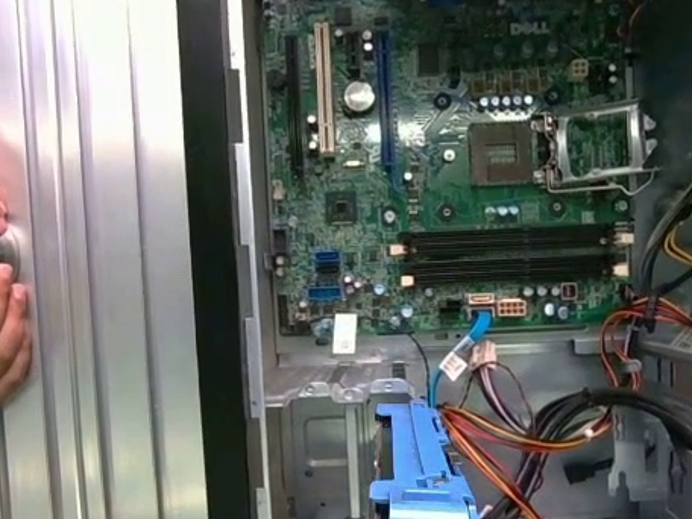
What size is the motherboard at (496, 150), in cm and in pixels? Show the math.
Physical span ≈ 24.5 cm
Opposite edges: (269, 157), (636, 147)
Apparent span = √((636 - 269)² + (157 - 147)²) = 367 px
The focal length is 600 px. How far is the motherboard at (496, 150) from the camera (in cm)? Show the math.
Depth = focal length × physical span / apparent span = 600 × 24.5 / 367 = 40.1 cm
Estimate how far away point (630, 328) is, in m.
0.40
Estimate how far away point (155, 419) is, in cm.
43.8
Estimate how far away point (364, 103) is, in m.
0.40
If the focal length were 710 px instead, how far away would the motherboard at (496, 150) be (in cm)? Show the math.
Depth = focal length × physical span / apparent span = 710 × 24.5 / 367 = 47.4 cm
